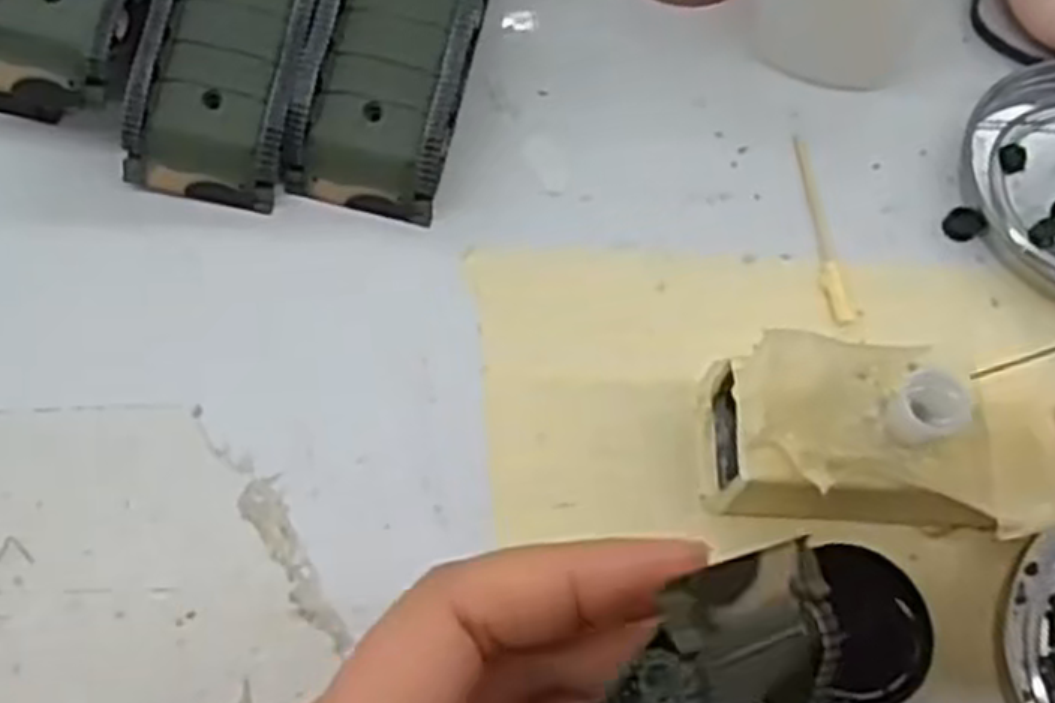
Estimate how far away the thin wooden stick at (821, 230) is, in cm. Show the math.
Endpoints: (793, 137), (849, 324)
Actual span ~ 5.5 cm
Span in the image = sqrt((849 - 793)**2 + (324 - 137)**2) = 195 px
Focal length ~ 1100 px
Distance = focal length * actual span / span in the image = 1100 * 5.5 / 195 = 31.0 cm
